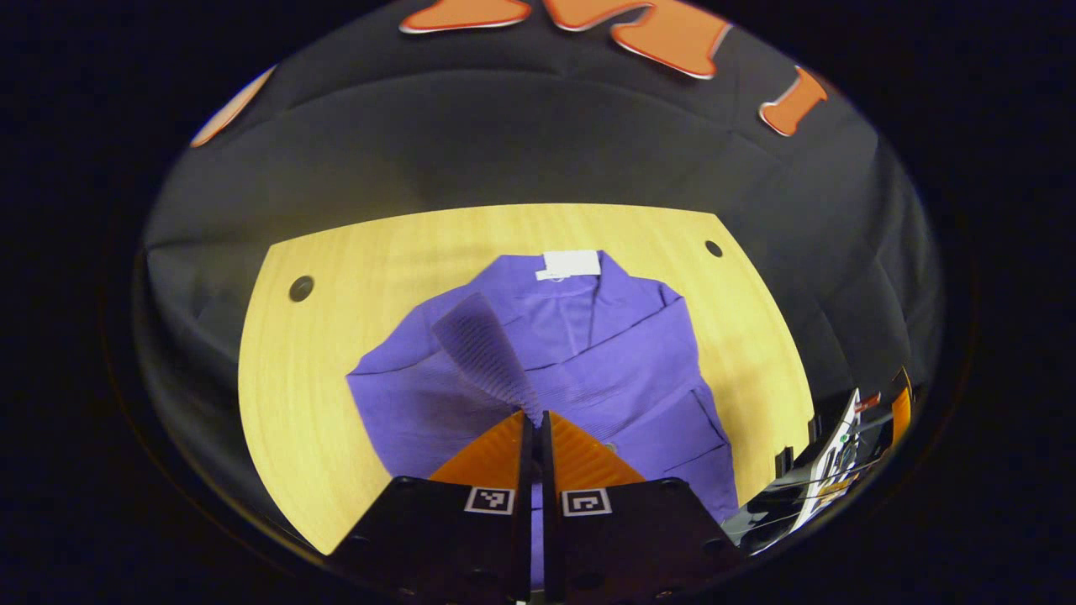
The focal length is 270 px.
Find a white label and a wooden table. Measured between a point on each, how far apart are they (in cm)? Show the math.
White label: at (569, 263), depth ≈ 41.8 cm
Wooden table: at (335, 277), depth ≈ 35.7 cm
Gap across the image ≈ 39.0 cm
Depth gap = 41.8 − 35.7 = 6.1 cm
Distance = √(gap across the image² + depth gap²) = √(39.0² + 6.1²) = 39.5 cm
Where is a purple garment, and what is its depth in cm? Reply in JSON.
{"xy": [589, 362], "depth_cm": 33.8}
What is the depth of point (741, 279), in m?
0.48
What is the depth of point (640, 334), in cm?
36.5
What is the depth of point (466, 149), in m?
0.31
